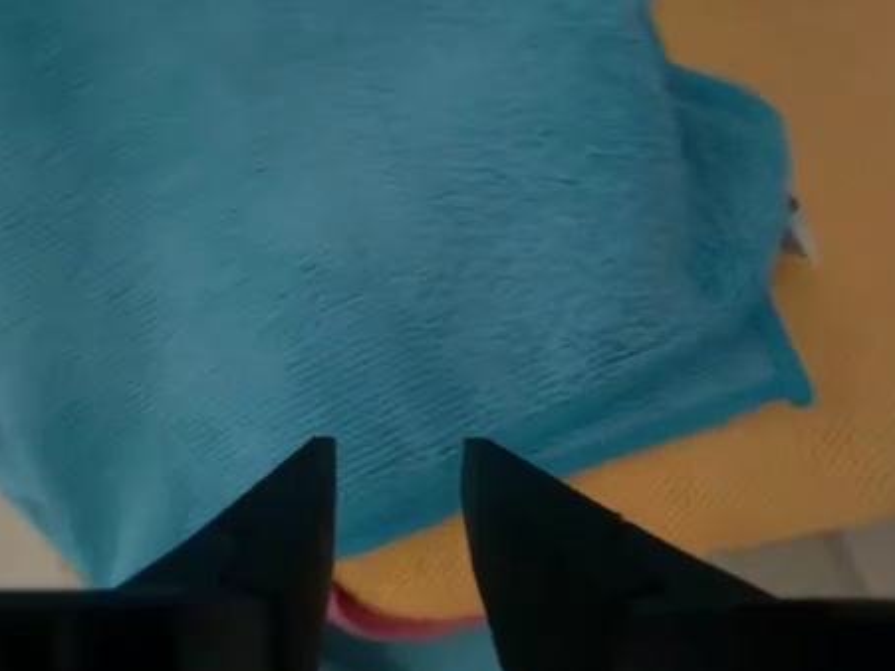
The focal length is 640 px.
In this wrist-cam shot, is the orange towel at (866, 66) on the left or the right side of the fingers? right
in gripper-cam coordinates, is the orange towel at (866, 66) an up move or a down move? up
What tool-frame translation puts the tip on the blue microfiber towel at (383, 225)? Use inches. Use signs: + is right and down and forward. [-0.1, -1.4, +1.7]
